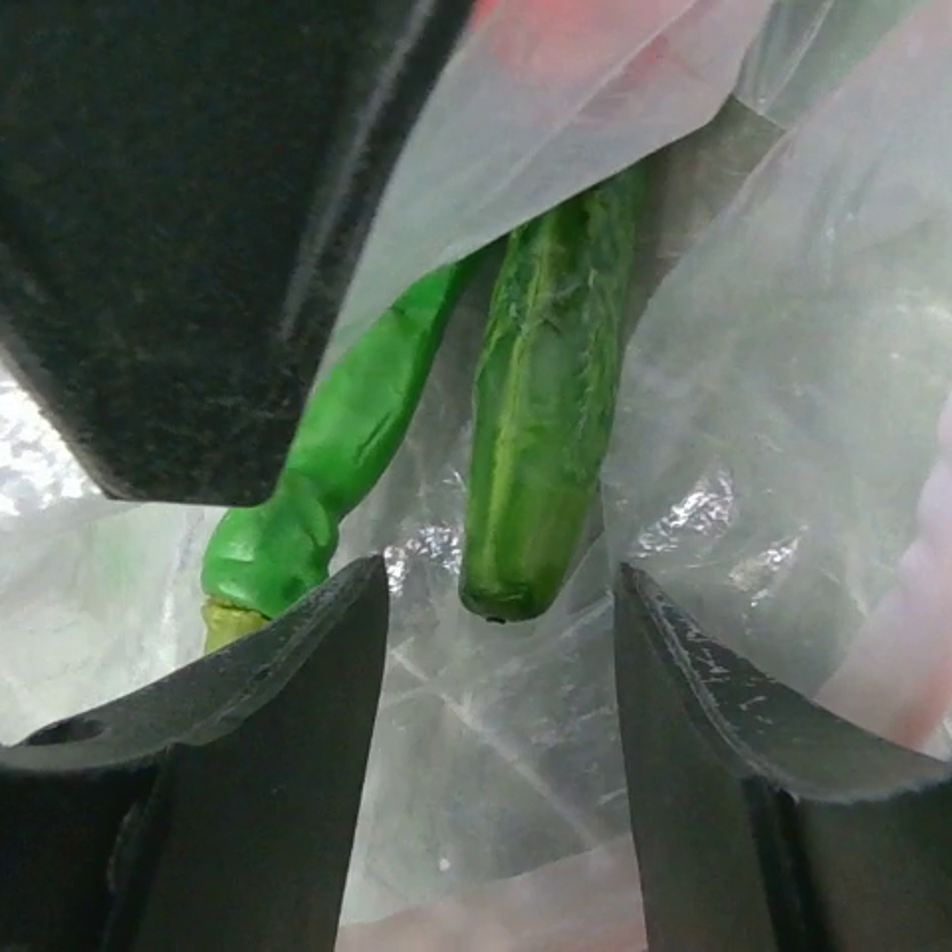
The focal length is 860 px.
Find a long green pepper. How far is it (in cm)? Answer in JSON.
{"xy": [272, 546], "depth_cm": 15.1}
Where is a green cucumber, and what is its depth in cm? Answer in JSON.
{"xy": [546, 385], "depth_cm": 15.7}
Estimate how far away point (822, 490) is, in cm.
17.0
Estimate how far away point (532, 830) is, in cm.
16.2
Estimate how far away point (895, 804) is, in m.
0.041
